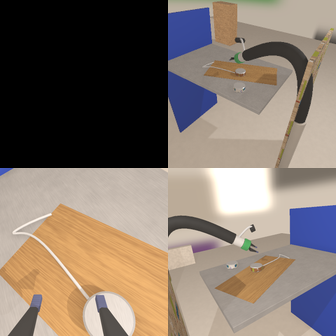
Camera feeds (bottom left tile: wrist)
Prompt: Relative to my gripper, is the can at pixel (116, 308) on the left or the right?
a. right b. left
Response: a. right

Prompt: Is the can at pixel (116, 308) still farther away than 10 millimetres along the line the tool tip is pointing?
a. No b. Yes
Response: b. Yes

